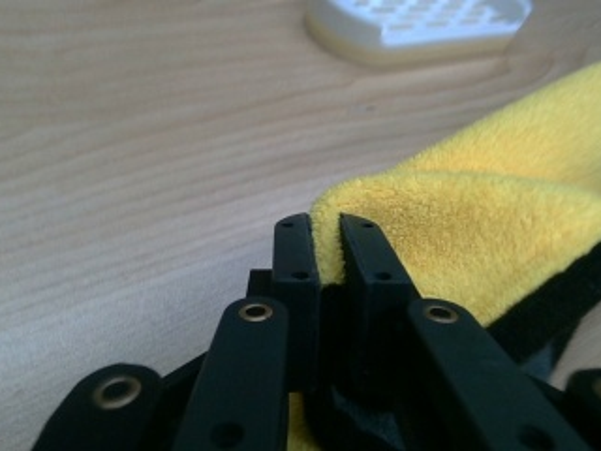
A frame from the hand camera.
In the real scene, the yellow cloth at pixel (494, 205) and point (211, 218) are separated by 10 centimetres, point to point.
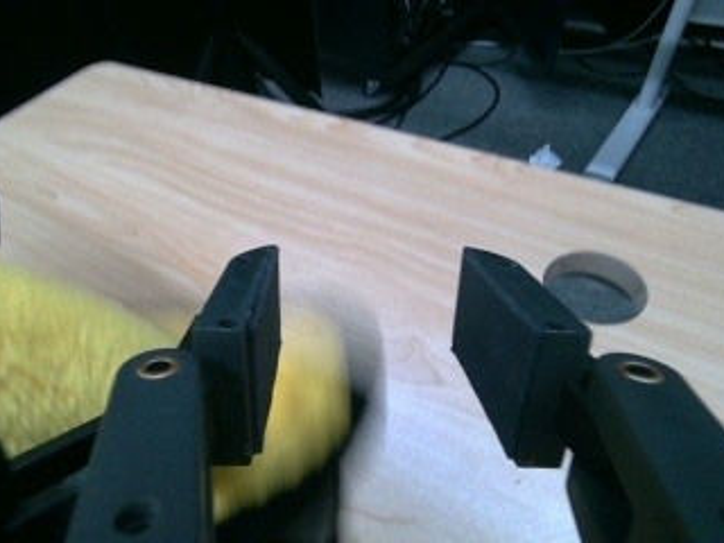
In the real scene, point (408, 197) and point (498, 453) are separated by 17 centimetres, point to point.
